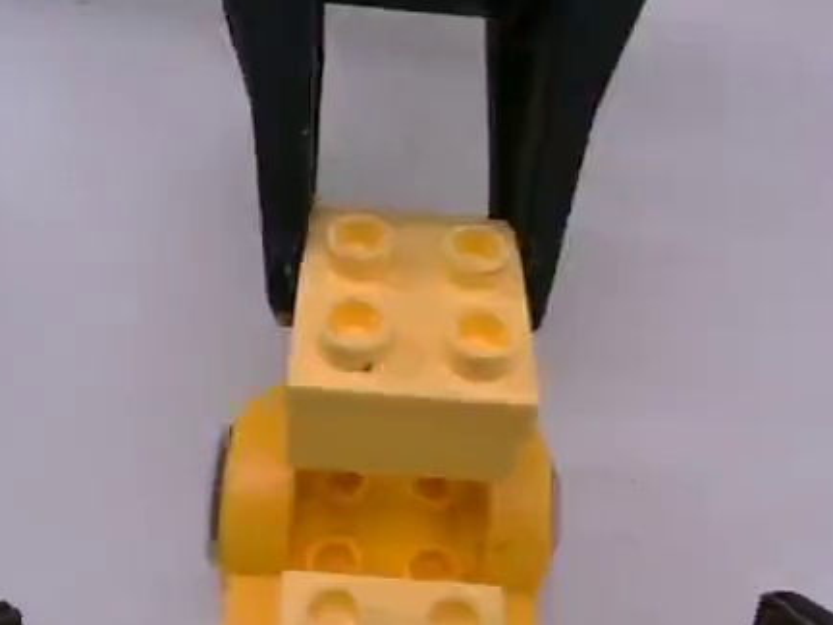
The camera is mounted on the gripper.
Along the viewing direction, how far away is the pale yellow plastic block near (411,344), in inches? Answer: 4.0 in.
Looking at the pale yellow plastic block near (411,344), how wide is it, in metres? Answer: 0.032 m.
